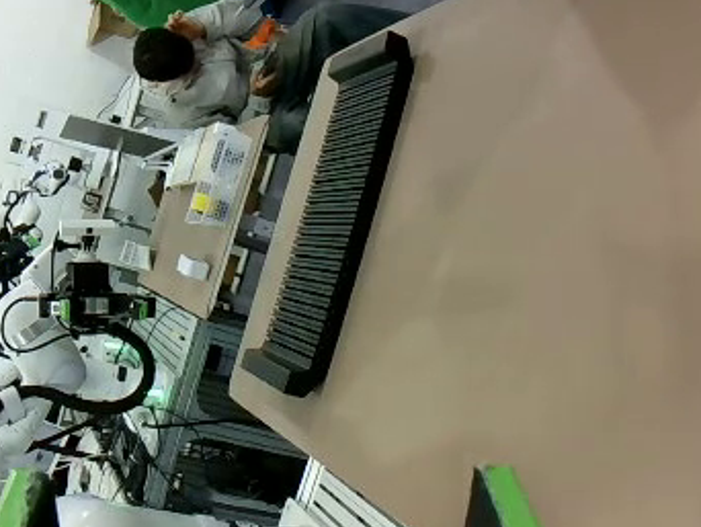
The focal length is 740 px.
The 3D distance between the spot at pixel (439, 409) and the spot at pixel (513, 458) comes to 0.12 m.
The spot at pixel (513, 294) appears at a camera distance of 0.65 m.
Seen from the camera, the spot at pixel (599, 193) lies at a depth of 0.58 m.
